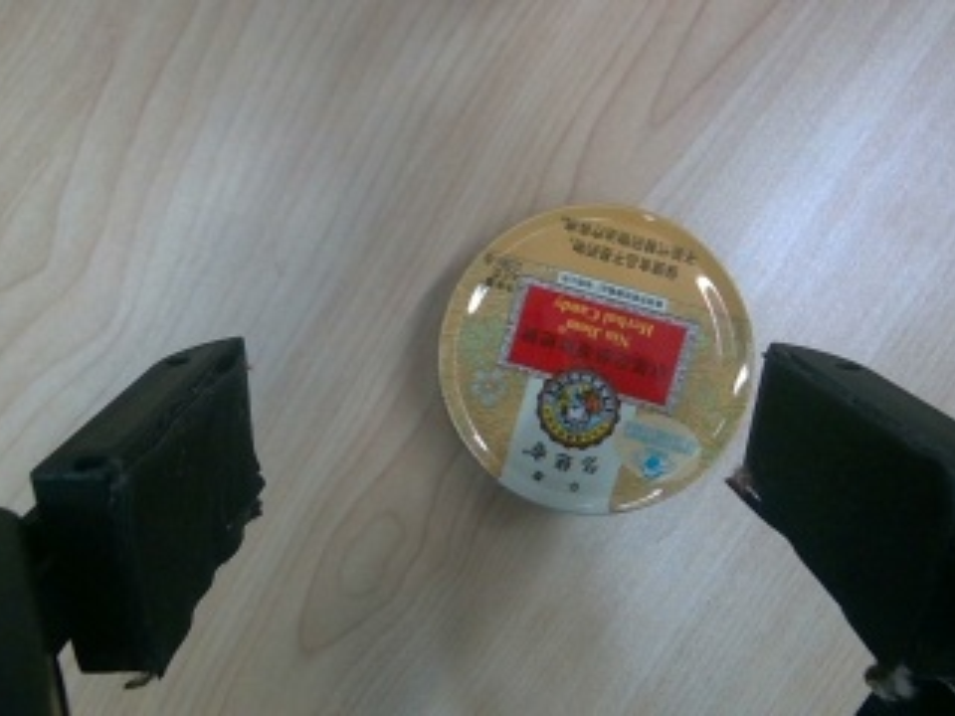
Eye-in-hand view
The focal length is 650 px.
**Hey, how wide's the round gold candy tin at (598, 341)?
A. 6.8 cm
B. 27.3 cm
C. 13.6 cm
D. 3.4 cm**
A

